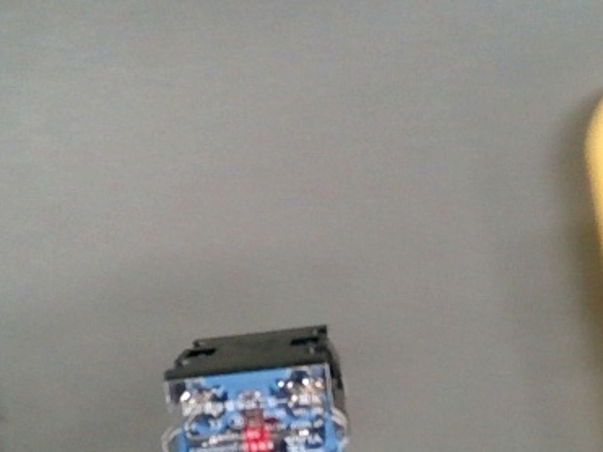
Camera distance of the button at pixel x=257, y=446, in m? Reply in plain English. The button at pixel x=257, y=446 has a depth from the camera of 0.121 metres.
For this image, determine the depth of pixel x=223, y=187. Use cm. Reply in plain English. Pixel x=223, y=187 sits 35.7 centimetres from the camera.
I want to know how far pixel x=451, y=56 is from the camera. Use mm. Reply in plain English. Pixel x=451, y=56 lies at roughly 330 millimetres from the camera.
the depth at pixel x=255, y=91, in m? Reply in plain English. From where the picture was taken, pixel x=255, y=91 is about 0.344 metres away.
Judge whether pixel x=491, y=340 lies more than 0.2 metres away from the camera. Yes.
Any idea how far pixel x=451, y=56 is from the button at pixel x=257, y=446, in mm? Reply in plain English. The straight-line distance between pixel x=451, y=56 and the button at pixel x=257, y=446 is 259 millimetres.
